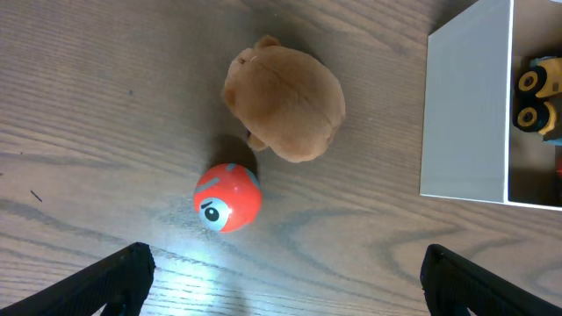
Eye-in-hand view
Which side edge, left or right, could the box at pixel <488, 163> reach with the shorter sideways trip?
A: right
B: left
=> A
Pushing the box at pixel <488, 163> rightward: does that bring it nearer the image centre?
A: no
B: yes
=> A
